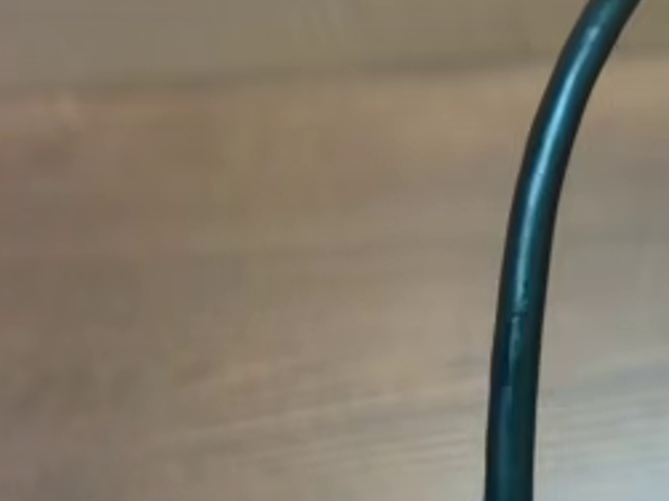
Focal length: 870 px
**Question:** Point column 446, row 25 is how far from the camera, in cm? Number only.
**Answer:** 66.3

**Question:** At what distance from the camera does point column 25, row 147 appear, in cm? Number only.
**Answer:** 76.8

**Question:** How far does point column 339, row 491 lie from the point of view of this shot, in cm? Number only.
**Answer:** 53.8

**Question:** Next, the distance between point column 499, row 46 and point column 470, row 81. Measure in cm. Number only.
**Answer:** 3.7

